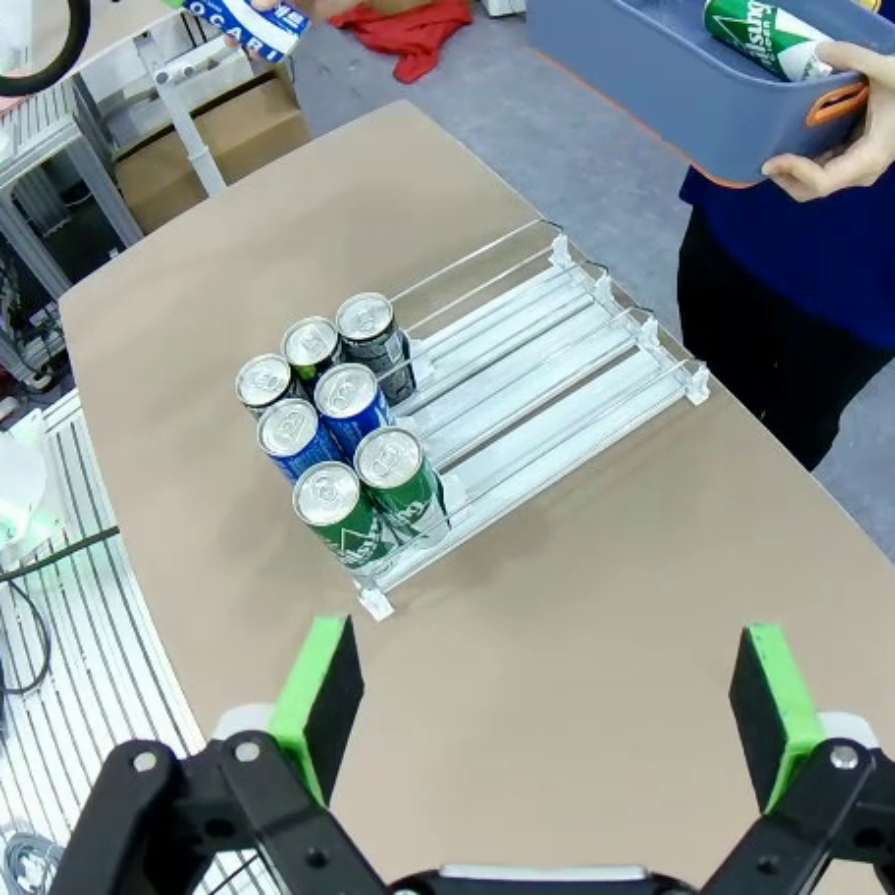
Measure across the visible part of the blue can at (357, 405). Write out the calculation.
Physical size ≈ 4.7 cm
Edges: (327, 422), (381, 393)
Size in the image = √((381 - 327)² + (422 - 393)²) = 61 px
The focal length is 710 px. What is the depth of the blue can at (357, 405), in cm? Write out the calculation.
Depth = focal length · physical size / size in the image = 710 · 4.7 / 61 = 54.7 cm
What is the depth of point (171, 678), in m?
0.70
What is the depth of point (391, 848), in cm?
49.5
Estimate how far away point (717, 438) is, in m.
0.65
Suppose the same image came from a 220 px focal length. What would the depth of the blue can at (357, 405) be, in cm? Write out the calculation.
Depth = focal length · physical size / size in the image = 220 · 4.7 / 61 = 17.0 cm
